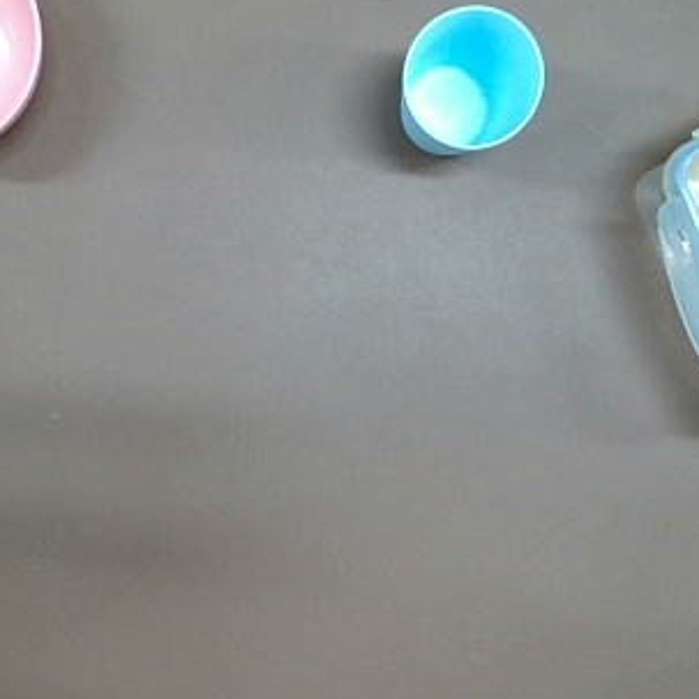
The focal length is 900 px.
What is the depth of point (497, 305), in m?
0.579
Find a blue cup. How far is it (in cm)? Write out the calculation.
Pixel: (471, 65)
Edge pixels: (472, 5), (472, 151)
Size in the image = 151 - 5 = 146 px
Actual size: about 9.1 cm
Depth = focal length * actual size / size in the image = 900 * 9.1 / 146 = 56.1 cm
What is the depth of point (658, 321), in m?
0.577
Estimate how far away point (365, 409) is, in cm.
58.9
